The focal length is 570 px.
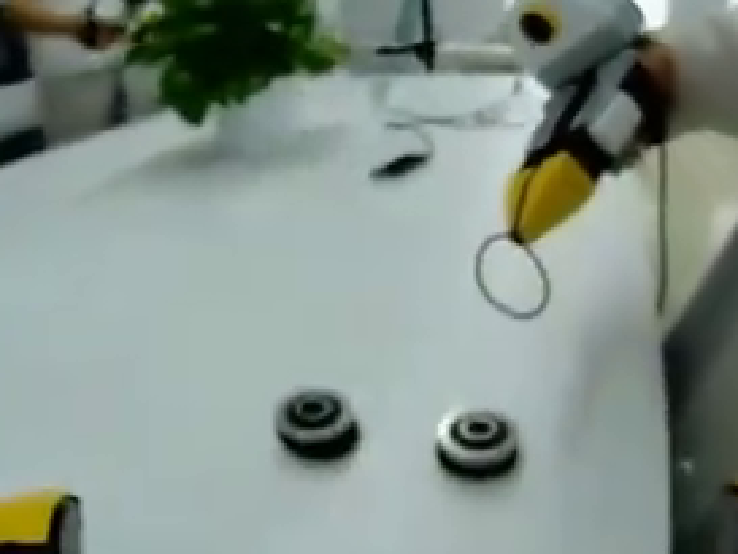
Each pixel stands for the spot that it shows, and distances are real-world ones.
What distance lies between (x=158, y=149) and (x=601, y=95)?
91.3 centimetres

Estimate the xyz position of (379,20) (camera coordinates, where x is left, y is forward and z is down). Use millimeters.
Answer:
(-86, 5018, -2401)

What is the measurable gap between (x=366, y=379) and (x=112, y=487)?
0.169 metres

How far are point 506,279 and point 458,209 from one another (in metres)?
0.182

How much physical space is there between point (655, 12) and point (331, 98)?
4.173m

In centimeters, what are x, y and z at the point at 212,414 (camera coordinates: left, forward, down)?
(9.4, 33.2, 8.4)

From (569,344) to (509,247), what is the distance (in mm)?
172

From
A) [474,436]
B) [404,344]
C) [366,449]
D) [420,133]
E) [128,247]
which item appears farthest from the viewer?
[420,133]

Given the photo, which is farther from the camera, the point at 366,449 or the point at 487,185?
the point at 487,185

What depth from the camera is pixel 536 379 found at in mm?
347

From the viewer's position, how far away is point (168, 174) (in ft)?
2.776

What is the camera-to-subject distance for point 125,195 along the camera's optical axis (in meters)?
0.755

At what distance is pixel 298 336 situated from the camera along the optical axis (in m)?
0.412

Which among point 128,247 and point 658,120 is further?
point 128,247

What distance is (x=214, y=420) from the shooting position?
0.326 meters

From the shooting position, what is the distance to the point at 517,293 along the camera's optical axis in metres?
0.452

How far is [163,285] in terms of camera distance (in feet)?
1.622

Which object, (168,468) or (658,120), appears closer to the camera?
(168,468)

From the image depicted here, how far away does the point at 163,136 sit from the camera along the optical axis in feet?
3.747

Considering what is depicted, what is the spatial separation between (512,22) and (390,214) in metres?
0.328

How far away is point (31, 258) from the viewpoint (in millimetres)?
567

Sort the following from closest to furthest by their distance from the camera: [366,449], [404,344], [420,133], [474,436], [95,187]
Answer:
[474,436] < [366,449] < [404,344] < [95,187] < [420,133]

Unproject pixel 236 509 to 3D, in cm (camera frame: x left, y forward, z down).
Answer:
(6.6, 26.3, 11.5)
